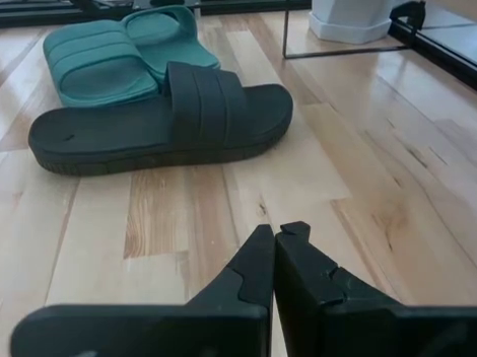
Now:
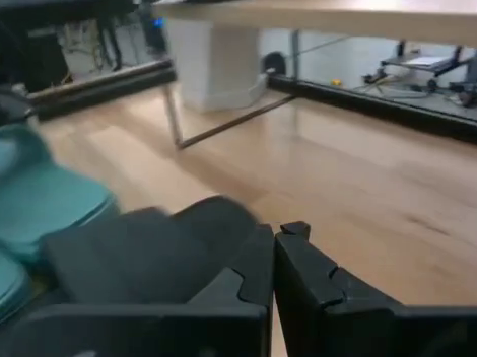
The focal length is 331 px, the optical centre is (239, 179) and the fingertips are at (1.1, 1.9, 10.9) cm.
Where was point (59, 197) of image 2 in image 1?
[190, 57]
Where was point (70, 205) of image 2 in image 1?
[193, 62]
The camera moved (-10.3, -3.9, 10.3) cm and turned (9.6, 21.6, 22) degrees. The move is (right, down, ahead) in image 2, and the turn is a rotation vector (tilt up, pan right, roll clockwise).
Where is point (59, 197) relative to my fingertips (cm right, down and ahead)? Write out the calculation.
In image 1: (190, 57)
Lens distortion: small
With the camera's turn undone = (190, 57) rotated by (-9.6, -21.6, -22) degrees = (17, 157)
Parallax in x = 17 − 59 = -42 px
Pixels from centre = 17 − 239 = -222 px
Depth = (focal length × move right − pixels from centre × move ahead) / parallax = (331 × (-10.3) − (-222) × 10.3) / (-42) = (-3409.3 − (-2286.6)) / (-42) = -1122.7 / (-42) = 26.7 cm
Right of the camera ≈ -14.7 cm
Down from the camera ≈ 1.4 cm
From the fingertips = (right, down, depth) − fingertips = (-14.7, 1.4, 26.7) − (1.1, 1.9, 10.9) = (-15.8, -0.5, 15.8) cm
Is that point where the fingertips would close? no
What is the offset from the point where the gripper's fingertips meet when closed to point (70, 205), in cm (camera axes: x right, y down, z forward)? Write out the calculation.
In image 1: (193, 62)
Lens distortion: small
With the camera's turn undone = (193, 62) rotated by (-9.6, -21.6, -22) degrees = (23, 161)
Parallax in x = 23 − 70 = -47 px
Pixels from centre = 23 − 239 = -216 px
Depth = (focal length × move right − pixels from centre × move ahead) / parallax = (331 × (-10.3) − (-216) × 10.3) / (-47) = (-3409.3 − (-2224.8)) / (-47) = -1184.5 / (-47) = 25.2 cm
Right of the camera = (x − centre x) × depth / focal length = (70 − 239) × 25.2 / 331 = -12.9 cm
Down from the camera = (y − centre y) × depth / focal length = (205 − 179) × 25.2 / 331 = 2.0 cm
From the fingertips = (right, down, depth) − fingertips = (-12.9, 2.0, 25.2) − (1.1, 1.9, 10.9) = (-14.0, 0.1, 14.3) cm
Is that point where the fingertips would close? no
